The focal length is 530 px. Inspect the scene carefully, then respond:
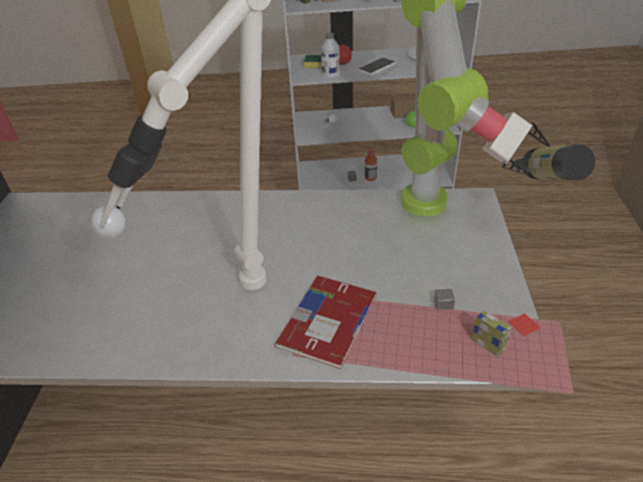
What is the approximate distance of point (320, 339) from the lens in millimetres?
1271

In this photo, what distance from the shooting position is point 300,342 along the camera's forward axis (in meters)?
1.266

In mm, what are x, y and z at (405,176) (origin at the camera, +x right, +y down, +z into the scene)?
(391, -302, 2483)

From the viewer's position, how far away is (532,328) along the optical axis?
1.281 metres

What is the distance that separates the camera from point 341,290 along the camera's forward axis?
139.0cm

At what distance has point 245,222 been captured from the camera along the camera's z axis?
1.300 m

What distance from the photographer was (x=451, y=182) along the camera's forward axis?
2.431m

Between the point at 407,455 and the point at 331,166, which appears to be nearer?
the point at 407,455

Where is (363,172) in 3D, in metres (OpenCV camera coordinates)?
(0.197, -0.326, 2.523)

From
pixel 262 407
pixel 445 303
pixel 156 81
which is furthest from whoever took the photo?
pixel 262 407

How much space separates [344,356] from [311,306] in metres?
0.175

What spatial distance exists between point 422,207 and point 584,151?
21.54 inches

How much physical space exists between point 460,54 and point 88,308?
1.123m

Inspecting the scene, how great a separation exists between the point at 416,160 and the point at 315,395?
3.065ft

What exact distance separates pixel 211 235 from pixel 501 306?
84.6 cm

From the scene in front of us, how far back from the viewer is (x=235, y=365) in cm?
124.1

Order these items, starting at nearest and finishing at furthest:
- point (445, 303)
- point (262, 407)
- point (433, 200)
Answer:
point (445, 303) < point (433, 200) < point (262, 407)

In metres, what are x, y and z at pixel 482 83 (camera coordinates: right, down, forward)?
(0.369, -0.360, 1.220)

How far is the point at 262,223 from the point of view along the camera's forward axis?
1.635 m

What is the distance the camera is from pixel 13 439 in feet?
6.029

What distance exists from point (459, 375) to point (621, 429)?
3.175 feet

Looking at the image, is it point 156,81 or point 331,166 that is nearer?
point 156,81
